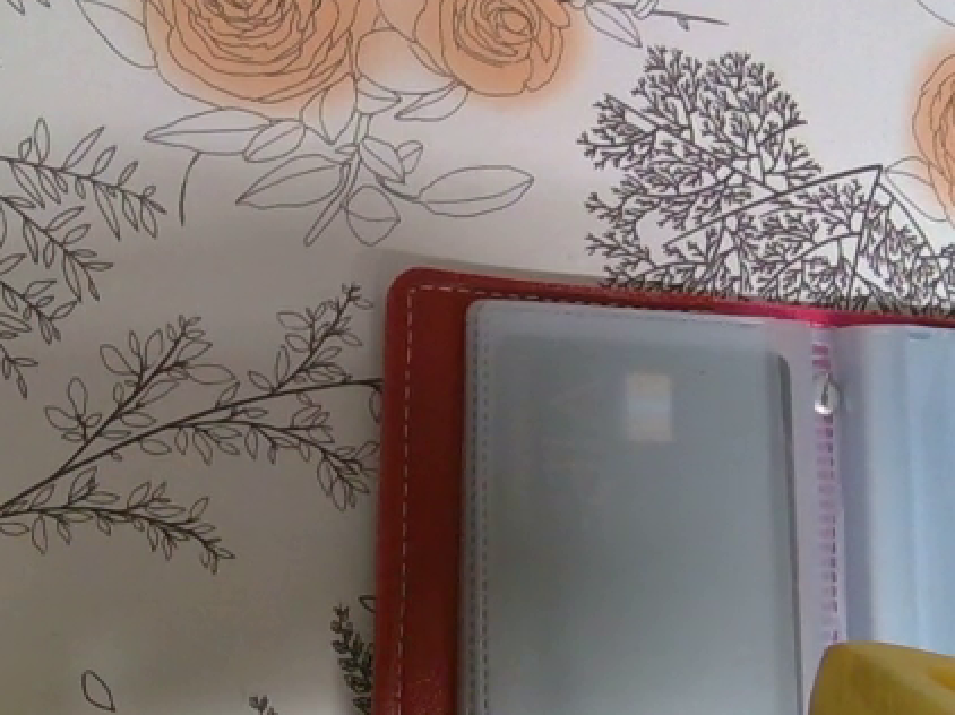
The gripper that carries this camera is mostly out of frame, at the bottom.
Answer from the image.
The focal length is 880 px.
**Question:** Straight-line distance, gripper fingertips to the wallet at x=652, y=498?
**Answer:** 6.9 cm

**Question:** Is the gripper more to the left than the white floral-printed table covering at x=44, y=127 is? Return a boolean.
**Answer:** false

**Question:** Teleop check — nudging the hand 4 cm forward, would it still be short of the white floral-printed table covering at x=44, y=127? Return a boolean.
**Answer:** true

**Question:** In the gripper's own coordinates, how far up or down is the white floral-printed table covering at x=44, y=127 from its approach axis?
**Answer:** up 4.6 cm

